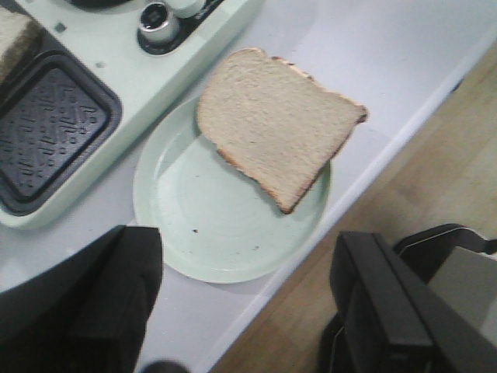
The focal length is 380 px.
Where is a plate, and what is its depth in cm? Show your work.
Position in the image: (227, 233)
Endpoints: (139, 160), (302, 243)
Apparent size = √((302 − 139)² + (243 − 160)²) = 183 px
Actual size ≈ 17.2 cm
Distance = focal length × actual size ÷ apparent size = 380 × 17.2 ÷ 183 = 35.7 cm
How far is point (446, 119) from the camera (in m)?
1.113
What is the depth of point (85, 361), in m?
0.074
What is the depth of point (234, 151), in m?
0.353
